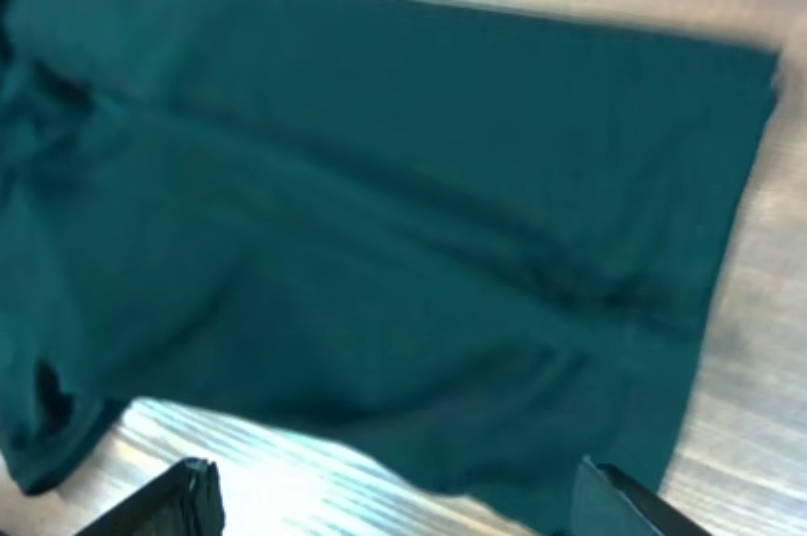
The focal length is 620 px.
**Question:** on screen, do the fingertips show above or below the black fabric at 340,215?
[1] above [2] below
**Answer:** 2

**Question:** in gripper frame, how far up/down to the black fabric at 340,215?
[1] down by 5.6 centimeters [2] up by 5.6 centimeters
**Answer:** 1

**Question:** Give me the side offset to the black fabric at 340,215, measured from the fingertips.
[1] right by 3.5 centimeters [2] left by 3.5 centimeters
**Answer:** 2

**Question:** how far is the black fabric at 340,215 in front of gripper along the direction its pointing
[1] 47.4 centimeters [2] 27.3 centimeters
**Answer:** 2

